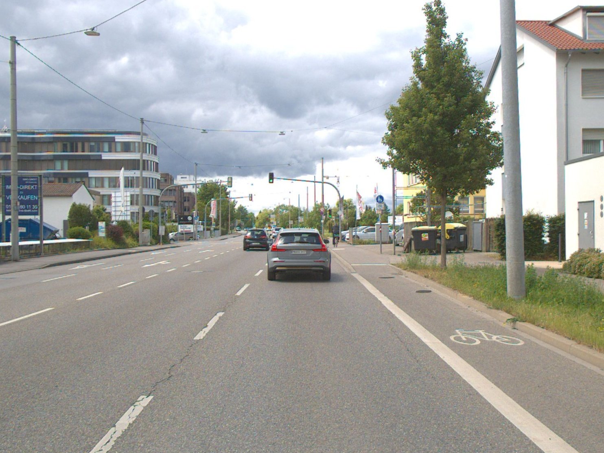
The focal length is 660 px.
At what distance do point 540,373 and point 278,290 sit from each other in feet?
30.3

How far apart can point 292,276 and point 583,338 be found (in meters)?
12.7

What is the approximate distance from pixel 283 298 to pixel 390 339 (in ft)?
18.3

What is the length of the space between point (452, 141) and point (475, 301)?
9.14 meters

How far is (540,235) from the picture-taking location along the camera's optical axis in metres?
27.9

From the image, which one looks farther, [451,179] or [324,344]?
[451,179]

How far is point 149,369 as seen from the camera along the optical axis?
6.85 metres

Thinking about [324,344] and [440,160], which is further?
[440,160]

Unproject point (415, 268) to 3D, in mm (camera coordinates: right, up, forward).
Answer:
(3781, -1331, 21862)

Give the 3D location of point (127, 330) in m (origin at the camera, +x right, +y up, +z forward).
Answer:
(-2.50, -1.42, 9.45)

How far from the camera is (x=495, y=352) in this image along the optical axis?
808 centimetres

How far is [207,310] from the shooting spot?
11833 millimetres

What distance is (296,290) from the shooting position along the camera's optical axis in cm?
1576

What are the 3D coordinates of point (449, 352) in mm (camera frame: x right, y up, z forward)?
(1802, -1463, 7970)

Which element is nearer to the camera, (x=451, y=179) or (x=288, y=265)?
(x=288, y=265)

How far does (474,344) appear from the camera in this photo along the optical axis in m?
8.62

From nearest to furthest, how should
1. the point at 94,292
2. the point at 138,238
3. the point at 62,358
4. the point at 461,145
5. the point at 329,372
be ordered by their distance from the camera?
the point at 329,372
the point at 62,358
the point at 94,292
the point at 461,145
the point at 138,238

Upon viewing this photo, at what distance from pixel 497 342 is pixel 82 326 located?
602 cm

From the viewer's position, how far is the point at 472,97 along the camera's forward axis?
67.7ft

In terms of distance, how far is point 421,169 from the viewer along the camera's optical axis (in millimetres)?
22106

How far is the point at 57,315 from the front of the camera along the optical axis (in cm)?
1107

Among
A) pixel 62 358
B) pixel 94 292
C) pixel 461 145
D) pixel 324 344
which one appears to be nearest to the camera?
pixel 62 358

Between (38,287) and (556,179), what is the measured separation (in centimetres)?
2386
